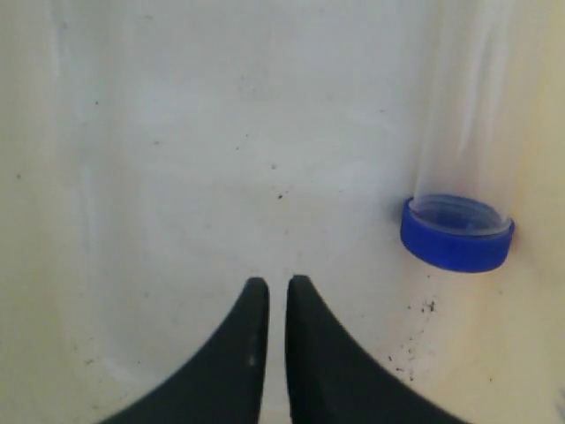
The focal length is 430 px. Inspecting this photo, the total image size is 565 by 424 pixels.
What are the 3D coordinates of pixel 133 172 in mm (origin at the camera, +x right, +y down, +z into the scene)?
(-51, -7, 151)

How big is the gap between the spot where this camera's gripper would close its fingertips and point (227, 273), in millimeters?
51

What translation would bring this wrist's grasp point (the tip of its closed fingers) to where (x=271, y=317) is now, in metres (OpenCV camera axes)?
(-0.003, 0.018, 0.055)

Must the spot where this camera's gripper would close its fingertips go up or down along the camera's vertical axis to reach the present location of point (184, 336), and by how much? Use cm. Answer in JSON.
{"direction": "down", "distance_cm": 2.6}

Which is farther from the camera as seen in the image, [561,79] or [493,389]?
[493,389]

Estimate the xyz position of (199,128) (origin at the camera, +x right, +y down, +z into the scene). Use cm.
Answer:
(-2.7, -2.2, 14.6)

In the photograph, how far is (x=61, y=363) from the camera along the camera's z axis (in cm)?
16.5

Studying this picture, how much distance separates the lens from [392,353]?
185 millimetres

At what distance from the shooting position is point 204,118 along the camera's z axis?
14.5 centimetres

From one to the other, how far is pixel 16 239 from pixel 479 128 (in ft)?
0.50

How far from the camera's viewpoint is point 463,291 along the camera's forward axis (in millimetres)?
171

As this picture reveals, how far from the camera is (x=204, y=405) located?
62 millimetres

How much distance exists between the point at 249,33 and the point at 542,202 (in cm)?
10.3

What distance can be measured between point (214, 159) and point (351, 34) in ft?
0.20

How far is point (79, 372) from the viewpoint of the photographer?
0.17 meters

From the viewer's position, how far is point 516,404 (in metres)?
0.14

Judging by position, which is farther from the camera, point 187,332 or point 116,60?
point 187,332

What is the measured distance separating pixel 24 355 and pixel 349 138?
0.13 metres

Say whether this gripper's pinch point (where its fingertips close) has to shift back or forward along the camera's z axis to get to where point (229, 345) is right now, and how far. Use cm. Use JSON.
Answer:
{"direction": "back", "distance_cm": 3.9}

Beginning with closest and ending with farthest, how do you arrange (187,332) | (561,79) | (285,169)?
(561,79), (285,169), (187,332)

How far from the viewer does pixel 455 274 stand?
0.556 ft

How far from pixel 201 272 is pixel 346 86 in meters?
0.09

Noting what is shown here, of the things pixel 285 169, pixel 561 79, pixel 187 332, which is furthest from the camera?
pixel 187 332

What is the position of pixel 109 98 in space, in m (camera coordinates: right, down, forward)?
(-0.055, -0.031, 0.141)

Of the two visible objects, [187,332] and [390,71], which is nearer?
[390,71]

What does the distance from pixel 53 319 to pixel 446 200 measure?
0.15 m

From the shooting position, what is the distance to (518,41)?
0.14m
